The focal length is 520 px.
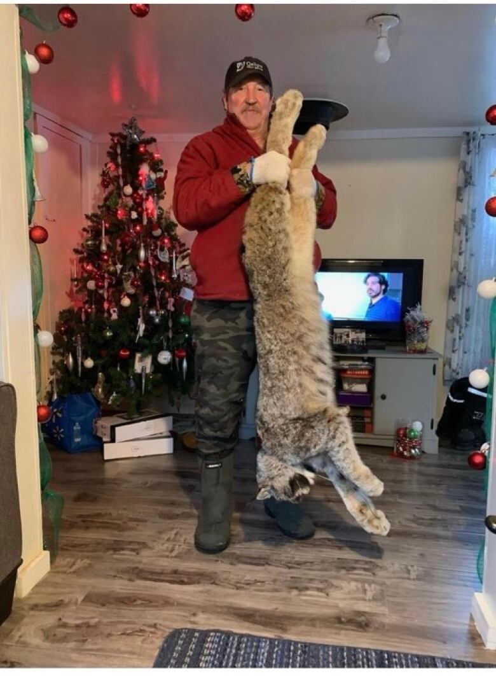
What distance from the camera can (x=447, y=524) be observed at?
2166 millimetres

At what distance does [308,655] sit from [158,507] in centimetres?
108

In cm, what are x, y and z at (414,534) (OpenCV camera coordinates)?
(66, 78, 208)

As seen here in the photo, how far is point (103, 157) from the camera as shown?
3895 millimetres

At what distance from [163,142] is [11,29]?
2.40 metres

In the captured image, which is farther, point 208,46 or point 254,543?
point 208,46

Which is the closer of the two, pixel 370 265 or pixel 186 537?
pixel 186 537

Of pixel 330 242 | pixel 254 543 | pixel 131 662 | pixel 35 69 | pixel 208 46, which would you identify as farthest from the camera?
pixel 330 242

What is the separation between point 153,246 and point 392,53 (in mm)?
1726

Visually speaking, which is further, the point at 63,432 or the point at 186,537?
the point at 63,432

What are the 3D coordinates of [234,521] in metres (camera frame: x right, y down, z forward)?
(-0.05, 0.75, 2.15)

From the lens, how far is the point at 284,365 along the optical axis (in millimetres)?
1695

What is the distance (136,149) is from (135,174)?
6.0 inches

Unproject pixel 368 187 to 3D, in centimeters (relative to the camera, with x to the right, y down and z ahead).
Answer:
(84, -105, 367)

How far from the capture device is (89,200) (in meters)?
3.89

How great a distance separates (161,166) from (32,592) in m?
2.60

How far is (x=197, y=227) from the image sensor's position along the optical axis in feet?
5.91

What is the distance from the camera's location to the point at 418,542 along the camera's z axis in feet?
6.61

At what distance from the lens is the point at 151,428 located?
3.11 meters

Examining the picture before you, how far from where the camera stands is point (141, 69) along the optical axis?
8.54 feet

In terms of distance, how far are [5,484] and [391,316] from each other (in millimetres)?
2733

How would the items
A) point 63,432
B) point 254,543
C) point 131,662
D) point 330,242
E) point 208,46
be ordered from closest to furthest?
point 131,662 < point 254,543 < point 208,46 < point 63,432 < point 330,242

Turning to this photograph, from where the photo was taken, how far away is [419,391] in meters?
3.21
